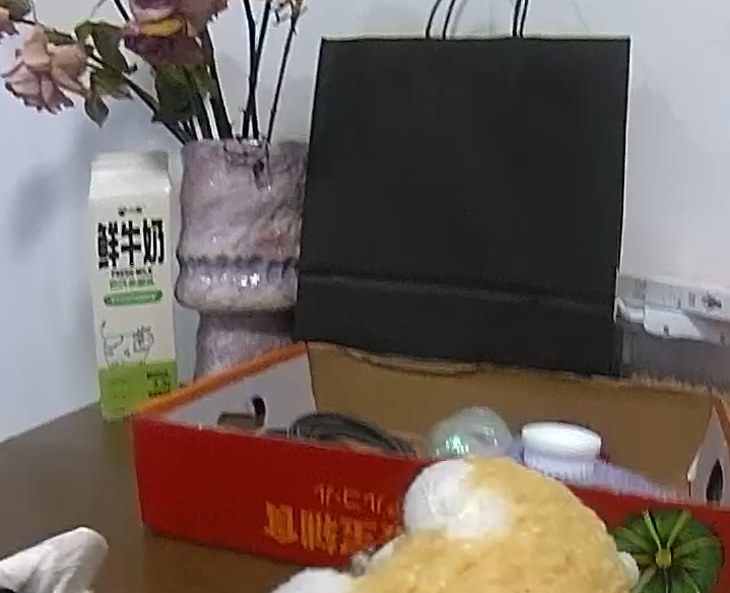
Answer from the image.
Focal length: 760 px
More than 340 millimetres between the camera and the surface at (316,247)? yes
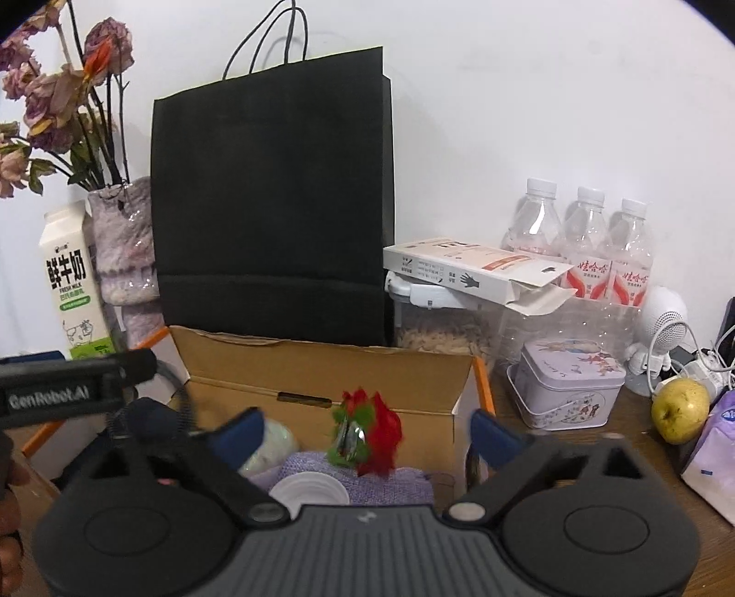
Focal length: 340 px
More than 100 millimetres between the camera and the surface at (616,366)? yes
